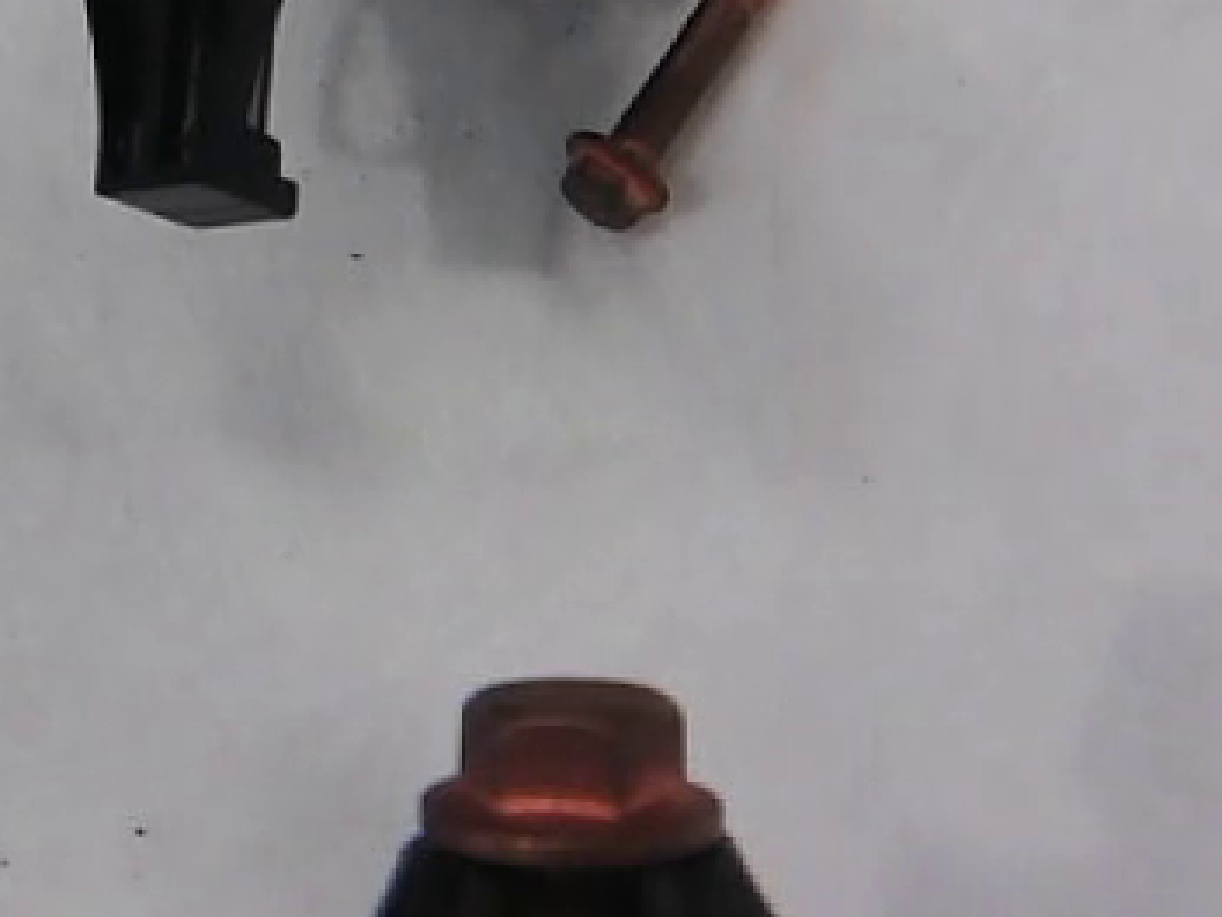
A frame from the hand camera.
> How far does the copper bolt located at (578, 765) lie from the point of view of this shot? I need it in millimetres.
104 mm.
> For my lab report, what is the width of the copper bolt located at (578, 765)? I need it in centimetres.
1.5 cm.
